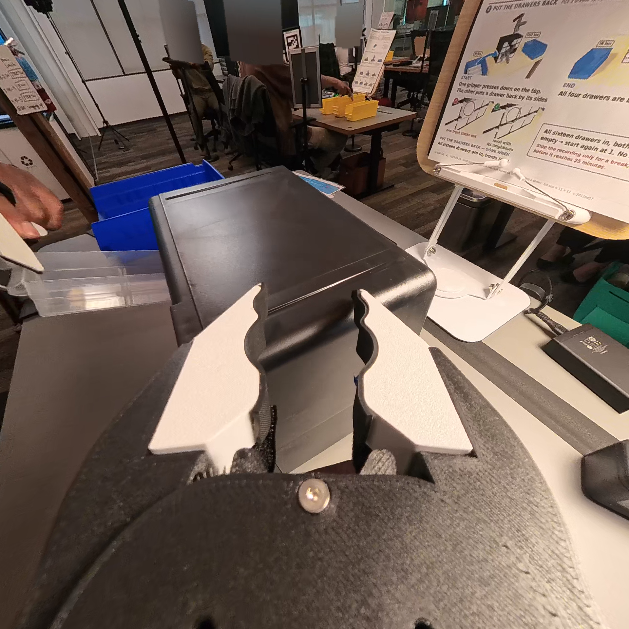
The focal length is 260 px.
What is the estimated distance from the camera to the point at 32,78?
1.843 m

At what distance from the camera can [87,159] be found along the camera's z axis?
13.751 ft

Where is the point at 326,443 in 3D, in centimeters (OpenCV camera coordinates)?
(1.3, 13.3, 27.3)

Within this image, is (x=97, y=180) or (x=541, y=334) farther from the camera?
(x=97, y=180)

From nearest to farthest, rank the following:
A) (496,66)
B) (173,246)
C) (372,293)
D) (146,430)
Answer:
(146,430)
(372,293)
(173,246)
(496,66)

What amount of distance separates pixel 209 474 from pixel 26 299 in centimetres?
70.5

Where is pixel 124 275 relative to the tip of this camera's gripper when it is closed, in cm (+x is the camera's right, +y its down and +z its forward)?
(-20.5, -2.8, 13.5)

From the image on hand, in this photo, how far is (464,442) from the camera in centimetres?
6.5

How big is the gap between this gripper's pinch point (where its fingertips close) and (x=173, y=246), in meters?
0.132

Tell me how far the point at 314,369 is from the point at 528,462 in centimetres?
11.3

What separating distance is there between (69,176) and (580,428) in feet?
10.991

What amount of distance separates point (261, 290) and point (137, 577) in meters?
0.099

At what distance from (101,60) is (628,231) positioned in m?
7.744

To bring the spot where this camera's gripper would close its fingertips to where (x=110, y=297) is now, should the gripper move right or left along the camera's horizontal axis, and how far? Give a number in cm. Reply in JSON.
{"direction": "left", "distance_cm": 19.9}

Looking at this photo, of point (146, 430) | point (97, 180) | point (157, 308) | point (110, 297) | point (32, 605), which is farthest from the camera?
point (97, 180)

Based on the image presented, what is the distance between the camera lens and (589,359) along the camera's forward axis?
327 mm

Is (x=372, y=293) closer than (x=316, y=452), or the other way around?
(x=372, y=293)

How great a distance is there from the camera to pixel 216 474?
0.067 metres

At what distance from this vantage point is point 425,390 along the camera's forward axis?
7.8 cm

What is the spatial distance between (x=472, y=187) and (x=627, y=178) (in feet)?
0.495

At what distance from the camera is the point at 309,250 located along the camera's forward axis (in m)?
0.196

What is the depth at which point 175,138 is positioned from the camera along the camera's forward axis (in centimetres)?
295.8

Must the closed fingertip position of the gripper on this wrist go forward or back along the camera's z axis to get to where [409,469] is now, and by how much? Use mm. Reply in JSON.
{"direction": "back", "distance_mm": 86}

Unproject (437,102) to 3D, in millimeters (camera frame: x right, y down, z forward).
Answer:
(191, -328, 409)

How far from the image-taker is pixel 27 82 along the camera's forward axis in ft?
5.618

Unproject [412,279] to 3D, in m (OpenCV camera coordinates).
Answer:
(0.064, -0.023, 0.173)
